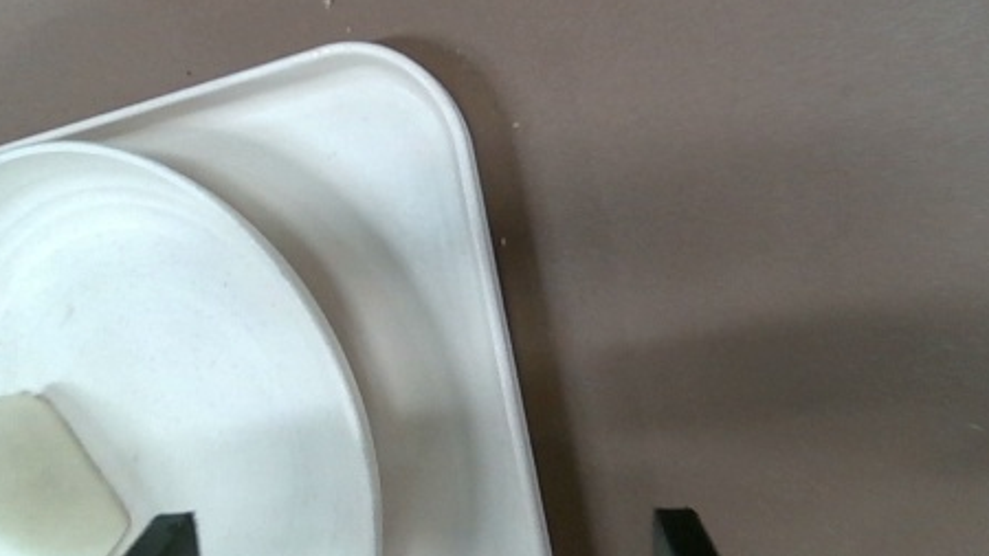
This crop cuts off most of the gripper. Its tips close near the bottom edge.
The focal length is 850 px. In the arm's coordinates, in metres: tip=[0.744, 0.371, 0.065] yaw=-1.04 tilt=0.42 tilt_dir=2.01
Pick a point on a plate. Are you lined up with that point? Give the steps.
Plate: pixel (73, 275)
Spot straight below the gripper: (535, 437)
Error right in the picture ≈ -0.158 m
Error up in the picture ≈ 0.035 m
Picture right, in the arm's axes = (cos(yaw), sin(yaw)) = (cos(-1.04), sin(-1.04)) = (0.506, -0.862)
Picture up, in the arm's axes = (-sin(yaw), cos(yaw)) = (0.862, 0.506)
Move = error right · picture right + error up · picture up = -0.158 · (0.506, -0.862) + 0.035 · (0.862, 0.506) = (-0.050, 0.154) m
New position = tip + move = (0.744, 0.371) + (-0.050, 0.154) = (0.694, 0.525) m
Distance to move = √((-0.050)² + 0.154²) = 0.162 m
Lined up (within 0.02 m)? 0.162 ≥ 0.02, so no
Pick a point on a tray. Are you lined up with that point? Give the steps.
Tray: pixel (332, 143)
Spot straight below the gripper: (535, 437)
Error right in the picture ≈ -0.057 m
Error up in the picture ≈ 0.076 m
Picture right, in the arm's axes = (cos(yaw), sin(yaw)) = (cos(-1.04), sin(-1.04)) = (0.506, -0.862)
Picture up, in the arm's axes = (-sin(yaw), cos(yaw)) = (0.862, 0.506)
Move = error right · picture right + error up · picture up = -0.057 · (0.506, -0.862) + 0.076 · (0.862, 0.506) = (0.037, 0.088) m
New position = tip + move = (0.744, 0.371) + (0.037, 0.088) = (0.781, 0.459) m
Distance to move = √(0.037² + 0.088²) = 0.095 m
Lined up (within 0.02 m)? 0.095 ≥ 0.02, so no
